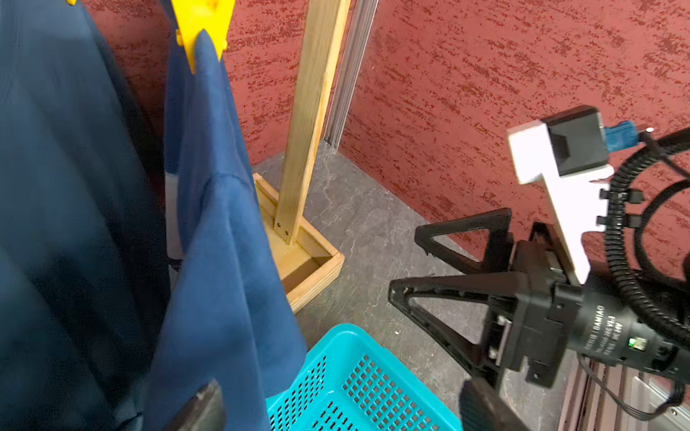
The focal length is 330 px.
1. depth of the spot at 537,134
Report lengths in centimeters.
18.8 centimeters
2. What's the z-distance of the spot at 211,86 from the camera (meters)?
0.113 meters
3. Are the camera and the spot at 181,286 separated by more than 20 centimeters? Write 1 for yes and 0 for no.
0
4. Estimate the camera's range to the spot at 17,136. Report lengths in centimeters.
20.7 centimeters
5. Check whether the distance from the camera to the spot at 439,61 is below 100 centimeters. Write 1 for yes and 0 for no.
1
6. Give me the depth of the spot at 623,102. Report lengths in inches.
19.7 inches
